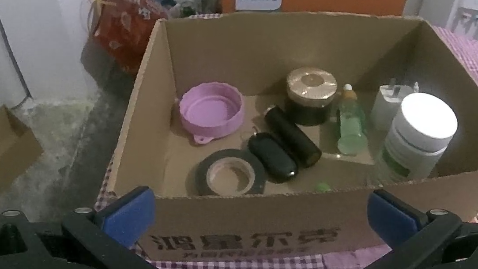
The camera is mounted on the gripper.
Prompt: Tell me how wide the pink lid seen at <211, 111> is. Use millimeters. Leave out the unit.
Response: 73

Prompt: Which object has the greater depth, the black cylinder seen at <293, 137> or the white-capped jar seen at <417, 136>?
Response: black cylinder

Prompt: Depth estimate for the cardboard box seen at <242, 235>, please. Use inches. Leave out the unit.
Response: 8.9

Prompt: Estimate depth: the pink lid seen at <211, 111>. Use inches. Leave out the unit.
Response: 14.3

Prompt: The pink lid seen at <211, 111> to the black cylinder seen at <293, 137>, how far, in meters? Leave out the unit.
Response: 0.096

